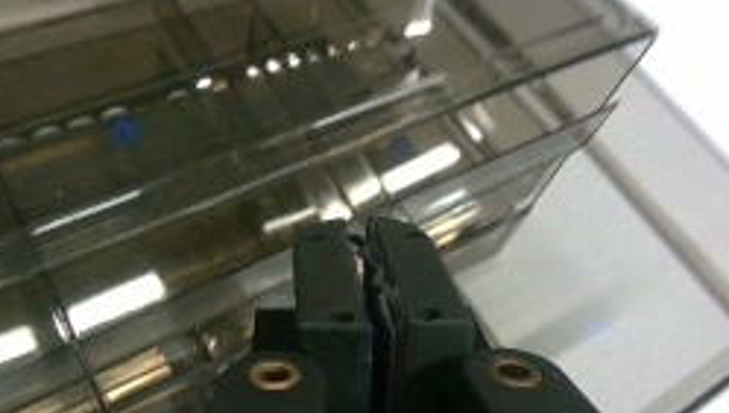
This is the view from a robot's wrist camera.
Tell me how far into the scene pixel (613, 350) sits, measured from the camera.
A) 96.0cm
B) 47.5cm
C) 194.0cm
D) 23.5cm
D
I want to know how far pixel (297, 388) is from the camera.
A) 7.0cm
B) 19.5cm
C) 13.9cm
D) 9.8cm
A
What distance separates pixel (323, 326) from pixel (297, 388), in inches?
0.4in
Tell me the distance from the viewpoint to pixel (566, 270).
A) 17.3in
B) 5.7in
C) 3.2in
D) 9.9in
D
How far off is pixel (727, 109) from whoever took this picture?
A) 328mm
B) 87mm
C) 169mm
A
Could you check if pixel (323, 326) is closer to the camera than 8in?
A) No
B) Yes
B
